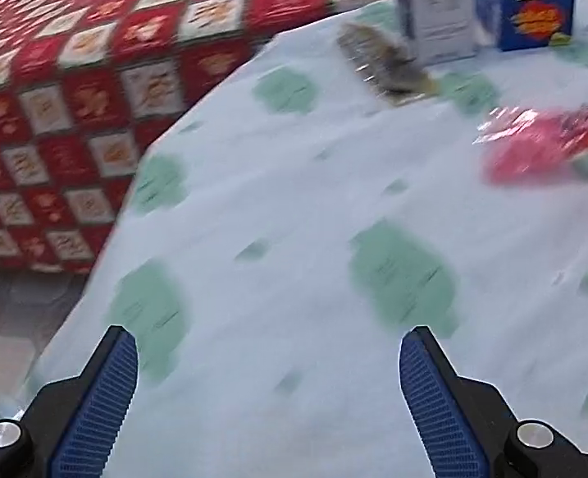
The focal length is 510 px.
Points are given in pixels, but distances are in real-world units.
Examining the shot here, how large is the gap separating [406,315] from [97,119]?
618mm

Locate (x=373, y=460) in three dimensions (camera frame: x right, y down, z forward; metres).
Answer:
(0.029, 0.079, 0.168)

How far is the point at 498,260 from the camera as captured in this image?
228 mm

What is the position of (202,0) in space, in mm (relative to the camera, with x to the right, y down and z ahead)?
(-120, -316, 613)

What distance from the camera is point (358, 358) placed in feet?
0.666

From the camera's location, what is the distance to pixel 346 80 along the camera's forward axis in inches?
14.28

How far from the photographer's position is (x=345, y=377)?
0.197 metres

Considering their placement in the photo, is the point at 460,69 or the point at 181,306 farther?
the point at 460,69

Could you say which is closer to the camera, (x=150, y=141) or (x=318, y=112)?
(x=318, y=112)

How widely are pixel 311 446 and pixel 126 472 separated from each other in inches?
2.99

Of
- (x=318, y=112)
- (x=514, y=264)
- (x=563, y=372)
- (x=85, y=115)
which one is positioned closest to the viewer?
(x=563, y=372)

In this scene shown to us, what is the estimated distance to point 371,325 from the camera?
0.704ft

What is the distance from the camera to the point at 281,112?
0.343 m

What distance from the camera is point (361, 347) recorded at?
20.7cm

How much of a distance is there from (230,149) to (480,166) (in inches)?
6.12

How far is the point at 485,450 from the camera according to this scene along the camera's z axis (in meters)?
0.074

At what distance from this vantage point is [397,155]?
0.295m

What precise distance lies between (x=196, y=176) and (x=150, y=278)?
81 millimetres

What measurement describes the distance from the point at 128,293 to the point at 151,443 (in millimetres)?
87

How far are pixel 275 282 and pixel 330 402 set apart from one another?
69 mm

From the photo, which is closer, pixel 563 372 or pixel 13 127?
pixel 563 372

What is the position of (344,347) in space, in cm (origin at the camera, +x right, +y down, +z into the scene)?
(2.1, 4.5, 20.7)

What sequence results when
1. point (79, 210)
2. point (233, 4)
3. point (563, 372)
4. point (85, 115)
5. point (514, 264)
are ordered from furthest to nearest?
point (79, 210)
point (85, 115)
point (233, 4)
point (514, 264)
point (563, 372)
